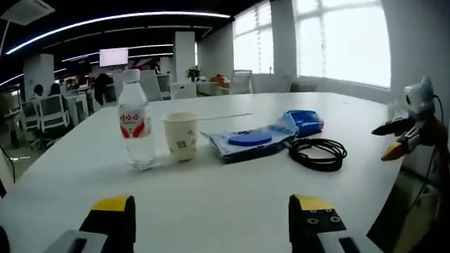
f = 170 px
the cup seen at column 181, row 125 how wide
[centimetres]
5.4 cm
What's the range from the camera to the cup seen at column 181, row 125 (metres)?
0.291 m
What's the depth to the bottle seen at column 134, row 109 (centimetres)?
25.2 cm
